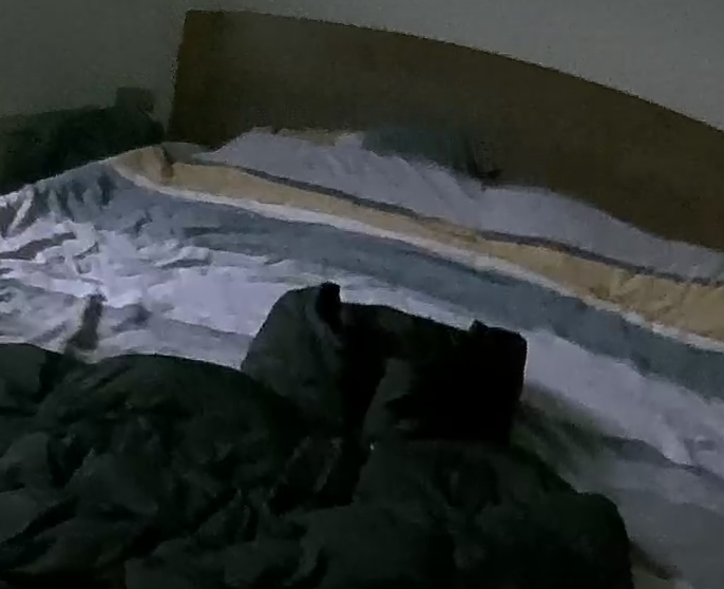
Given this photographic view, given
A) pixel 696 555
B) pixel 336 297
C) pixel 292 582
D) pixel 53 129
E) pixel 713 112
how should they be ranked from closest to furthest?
1. pixel 292 582
2. pixel 696 555
3. pixel 336 297
4. pixel 713 112
5. pixel 53 129

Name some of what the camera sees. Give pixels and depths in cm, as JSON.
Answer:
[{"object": "bed", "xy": [711, 433], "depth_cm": 86.4}, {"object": "black puffer jacket", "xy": [236, 496], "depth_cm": 48.0}]

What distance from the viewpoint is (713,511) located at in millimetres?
644

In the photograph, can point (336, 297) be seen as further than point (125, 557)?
Yes

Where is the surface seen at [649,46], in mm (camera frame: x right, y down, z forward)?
(811, -776, 1692)

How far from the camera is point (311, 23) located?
1.90 metres

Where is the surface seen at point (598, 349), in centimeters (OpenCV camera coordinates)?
(40.8, 8.1, 107.5)

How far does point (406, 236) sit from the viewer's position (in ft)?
4.83

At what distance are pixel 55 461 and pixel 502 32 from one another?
5.701 feet

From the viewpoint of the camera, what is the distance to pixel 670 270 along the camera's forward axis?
149.6 centimetres

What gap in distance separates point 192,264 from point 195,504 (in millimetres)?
656

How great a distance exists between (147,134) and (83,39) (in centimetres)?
45.4

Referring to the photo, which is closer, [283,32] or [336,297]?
[336,297]

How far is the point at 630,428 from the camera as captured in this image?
2.626 feet

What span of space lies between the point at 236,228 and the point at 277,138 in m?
0.59

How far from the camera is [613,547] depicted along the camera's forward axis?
445 millimetres

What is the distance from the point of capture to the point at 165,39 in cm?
202.1

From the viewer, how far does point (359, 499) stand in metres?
0.51
